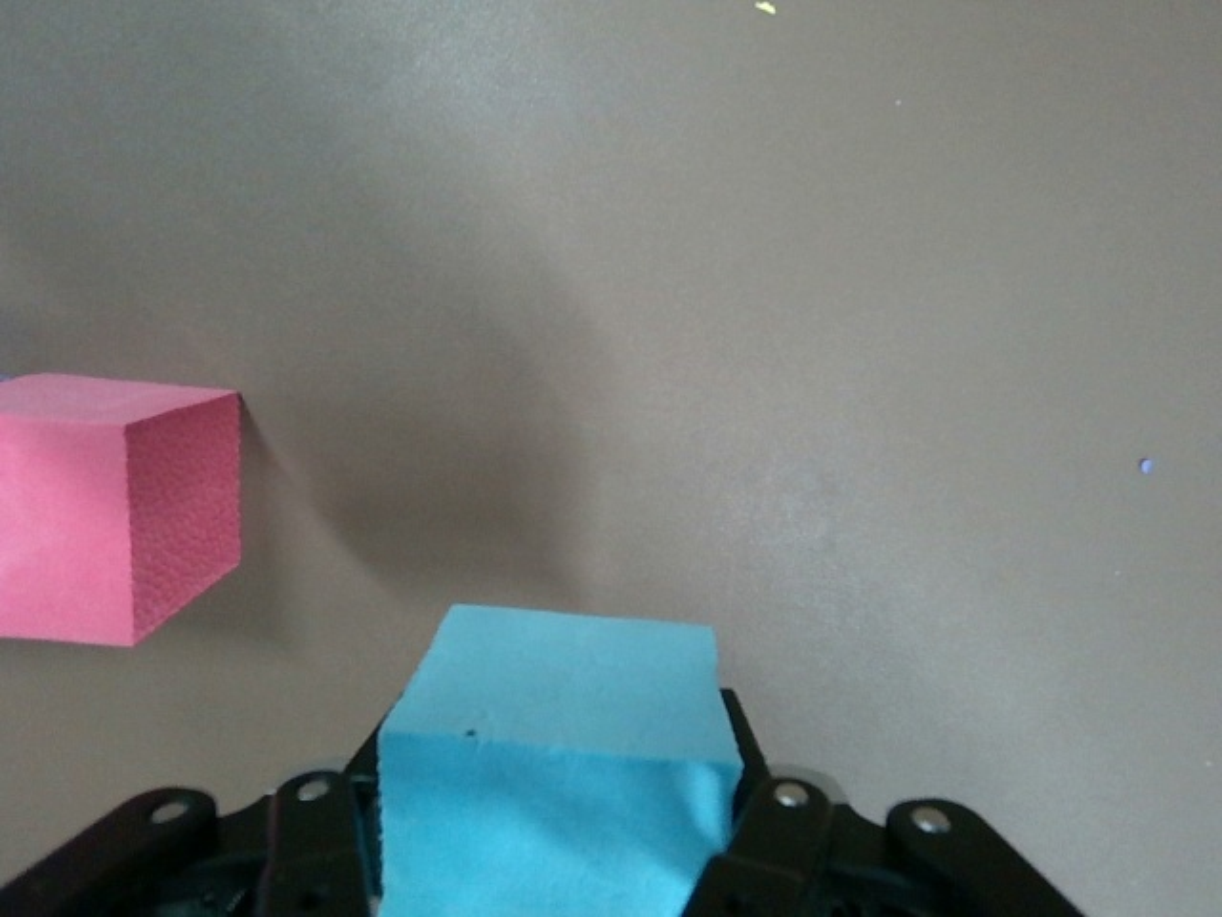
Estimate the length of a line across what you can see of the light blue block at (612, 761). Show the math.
Actual size ≈ 5.8 cm
Endpoints: (380, 761), (739, 761)
Size in the image = 739 − 380 = 359 px
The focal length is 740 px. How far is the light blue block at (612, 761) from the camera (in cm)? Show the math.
Depth = focal length × actual size / size in the image = 740 × 5.8 / 359 = 12.0 cm
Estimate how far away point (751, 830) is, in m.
0.104
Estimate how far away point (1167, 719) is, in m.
0.281
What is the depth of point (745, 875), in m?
0.088
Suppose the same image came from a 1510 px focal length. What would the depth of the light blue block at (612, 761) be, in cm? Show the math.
Depth = focal length × actual size / size in the image = 1510 × 5.8 / 359 = 24.4 cm
